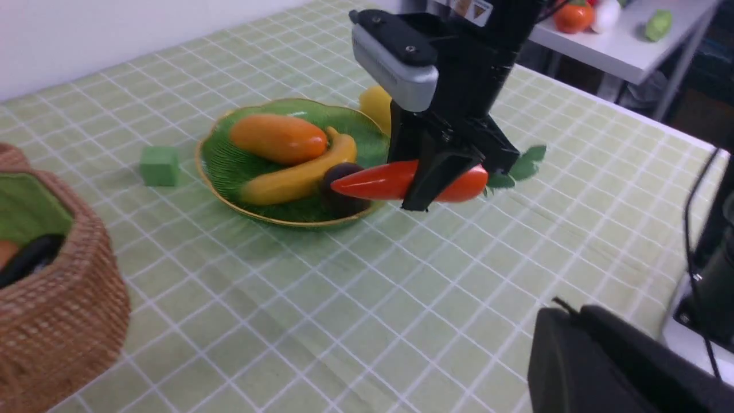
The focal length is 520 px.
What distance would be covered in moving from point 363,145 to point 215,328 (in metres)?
0.304

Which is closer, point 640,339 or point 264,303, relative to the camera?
point 640,339

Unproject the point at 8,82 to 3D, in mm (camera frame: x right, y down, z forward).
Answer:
(-485, -175, 693)

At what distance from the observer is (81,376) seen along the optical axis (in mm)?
424

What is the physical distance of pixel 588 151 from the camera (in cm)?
76.5

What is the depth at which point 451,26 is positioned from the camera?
13.87 inches

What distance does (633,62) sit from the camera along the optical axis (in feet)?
3.310

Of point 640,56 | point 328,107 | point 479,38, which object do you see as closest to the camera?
point 479,38

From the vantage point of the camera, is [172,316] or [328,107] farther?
[328,107]

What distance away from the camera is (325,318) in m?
0.506

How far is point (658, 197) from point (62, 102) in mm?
824

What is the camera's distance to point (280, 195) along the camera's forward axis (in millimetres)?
573

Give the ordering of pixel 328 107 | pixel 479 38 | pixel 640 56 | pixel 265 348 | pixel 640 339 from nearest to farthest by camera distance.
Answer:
1. pixel 640 339
2. pixel 479 38
3. pixel 265 348
4. pixel 328 107
5. pixel 640 56

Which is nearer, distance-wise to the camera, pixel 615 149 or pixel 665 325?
pixel 665 325

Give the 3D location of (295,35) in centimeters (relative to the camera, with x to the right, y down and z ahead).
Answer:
(-13.9, -32.5, 95.1)

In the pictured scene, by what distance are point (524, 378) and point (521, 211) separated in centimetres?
23.6

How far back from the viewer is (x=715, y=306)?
0.466 metres

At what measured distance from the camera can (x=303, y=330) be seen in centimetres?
49.5

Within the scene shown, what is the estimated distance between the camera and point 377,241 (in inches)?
23.06

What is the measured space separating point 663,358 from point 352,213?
48.5cm

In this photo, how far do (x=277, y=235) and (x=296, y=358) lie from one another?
0.152 metres

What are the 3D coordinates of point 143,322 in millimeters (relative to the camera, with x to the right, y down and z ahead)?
(-213, 103, 487)

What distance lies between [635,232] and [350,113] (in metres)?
0.391
